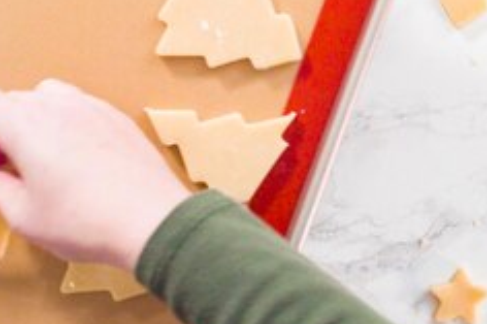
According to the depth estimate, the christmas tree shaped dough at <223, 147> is 35 in from the camera.
